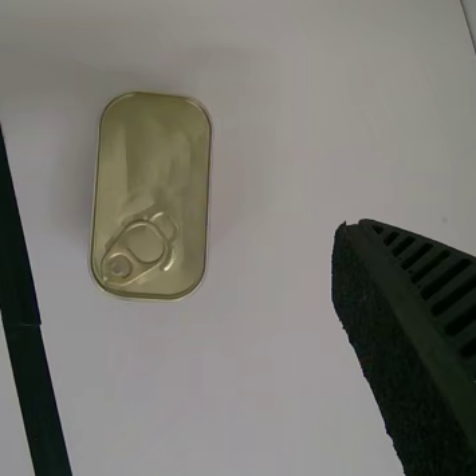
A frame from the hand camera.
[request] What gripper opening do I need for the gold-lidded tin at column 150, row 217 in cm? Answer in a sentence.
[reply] The width of the gold-lidded tin at column 150, row 217 is 5.4 cm.
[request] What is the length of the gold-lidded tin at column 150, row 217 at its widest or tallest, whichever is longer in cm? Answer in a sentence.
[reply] The longest visible dimension of the gold-lidded tin at column 150, row 217 is 9.9 cm.
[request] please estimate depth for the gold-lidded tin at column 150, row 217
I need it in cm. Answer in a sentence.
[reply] The estimated depth of the gold-lidded tin at column 150, row 217 from the camera is 25.4 cm.
